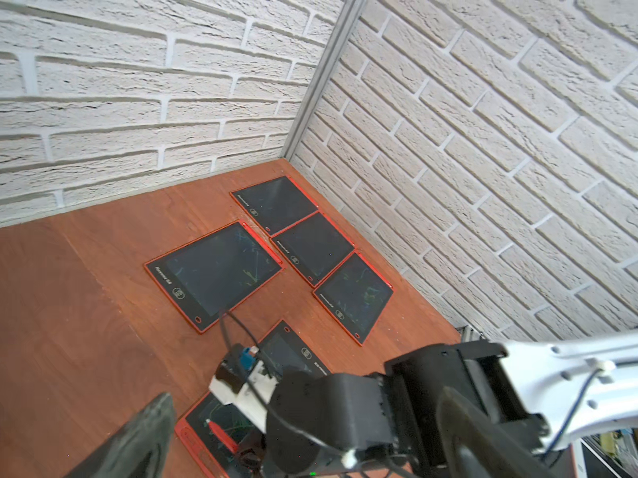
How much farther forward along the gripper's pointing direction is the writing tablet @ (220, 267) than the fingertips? 362 mm.
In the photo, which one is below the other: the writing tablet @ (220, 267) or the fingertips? The fingertips.
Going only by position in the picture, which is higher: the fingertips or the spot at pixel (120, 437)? The fingertips.
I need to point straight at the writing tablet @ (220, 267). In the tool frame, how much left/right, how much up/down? Left: 163 mm / down: 168 mm.
